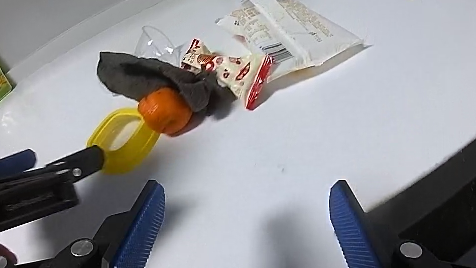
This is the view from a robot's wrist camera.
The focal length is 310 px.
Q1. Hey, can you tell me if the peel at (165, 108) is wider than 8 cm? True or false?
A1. False

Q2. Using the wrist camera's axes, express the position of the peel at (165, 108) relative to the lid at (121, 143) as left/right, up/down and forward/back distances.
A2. Right: 5.0 cm, up: 3.1 cm, back: 2.4 cm

